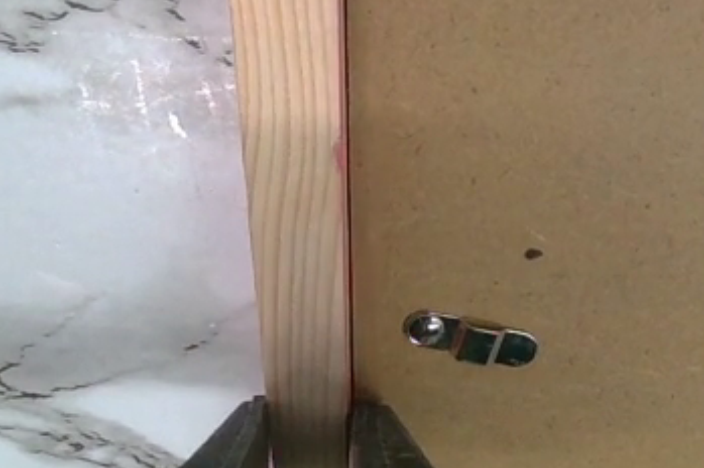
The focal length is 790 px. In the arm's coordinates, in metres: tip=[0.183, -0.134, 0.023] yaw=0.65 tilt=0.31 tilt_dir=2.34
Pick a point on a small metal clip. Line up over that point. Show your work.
Small metal clip: at (479, 343)
Going straight down, the gripper lands at: (319, 419)
Gap right in the image ≈ 0.030 m
Gap up in the image ≈ 0.012 m
Image right, in the arm's axes = (cos(yaw), sin(yaw)) = (cos(0.65), sin(0.65)) = (0.796, 0.605)
Image up, in the arm's axes = (-sin(yaw), cos(yaw)) = (-0.605, 0.796)
Move = gap right * image right + gap up * image up = 0.030 * (0.796, 0.605) + 0.012 * (-0.605, 0.796) = (0.017, 0.028) m
Target = tip + move = (0.183, -0.134) + (0.017, 0.028) = (0.200, -0.106) m
Distance to move = sqrt(0.017^2 + 0.028^2) = 0.033 m
Already lined up (within 0.02 m)? 0.033 >= 0.02, so no
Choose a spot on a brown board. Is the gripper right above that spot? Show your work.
Brown board: at (680, 63)
Going straight down, the gripper lands at: (319, 419)
Gap right in the image ≈ 0.058 m
Gap up in the image ≈ 0.064 m
Image right, in the arm's axes = (cos(yaw), sin(yaw)) = (cos(0.65), sin(0.65)) = (0.796, 0.605)
Image up, in the arm's axes = (-sin(yaw), cos(yaw)) = (-0.605, 0.796)
Move = gap right * image right + gap up * image up = 0.058 * (0.796, 0.605) + 0.064 * (-0.605, 0.796) = (0.007, 0.086) m
Target = tip + move = (0.183, -0.134) + (0.007, 0.086) = (0.190, -0.048) m
Distance to move = sqrt(0.007^2 + 0.086^2) = 0.086 m
Lined up (within 0.02 m)? 0.086 >= 0.02, so no
